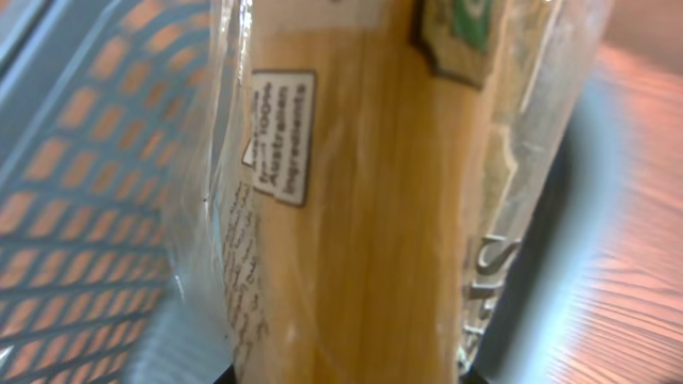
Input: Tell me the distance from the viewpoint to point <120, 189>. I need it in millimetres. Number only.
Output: 266
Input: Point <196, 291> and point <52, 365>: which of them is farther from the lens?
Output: point <196, 291>
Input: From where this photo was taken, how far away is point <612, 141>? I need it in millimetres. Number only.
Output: 429
